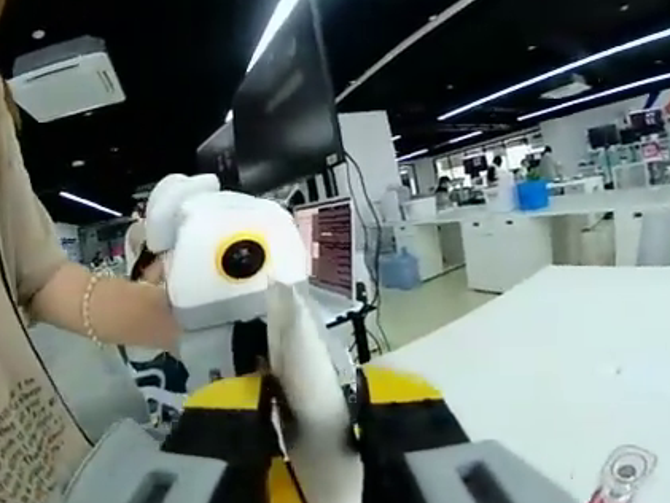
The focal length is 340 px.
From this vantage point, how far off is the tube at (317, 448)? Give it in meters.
0.095 meters
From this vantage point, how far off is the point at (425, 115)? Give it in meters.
5.115 meters
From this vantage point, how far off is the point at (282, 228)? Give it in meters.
0.154 meters
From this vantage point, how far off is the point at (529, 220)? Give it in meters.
2.373 meters
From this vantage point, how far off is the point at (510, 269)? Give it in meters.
2.642 meters
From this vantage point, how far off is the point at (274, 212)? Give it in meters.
0.152 meters
